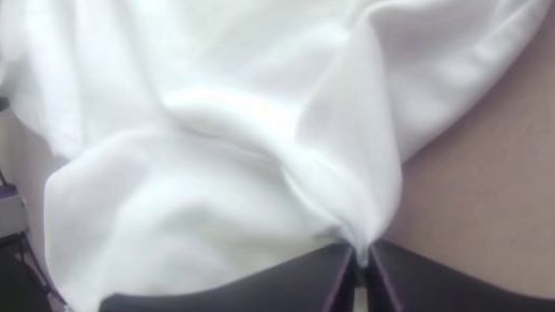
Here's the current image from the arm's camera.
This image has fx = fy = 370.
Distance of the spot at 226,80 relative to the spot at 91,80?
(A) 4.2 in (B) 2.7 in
A
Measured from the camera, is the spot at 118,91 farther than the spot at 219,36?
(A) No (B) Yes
B
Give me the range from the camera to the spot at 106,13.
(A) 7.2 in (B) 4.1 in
A
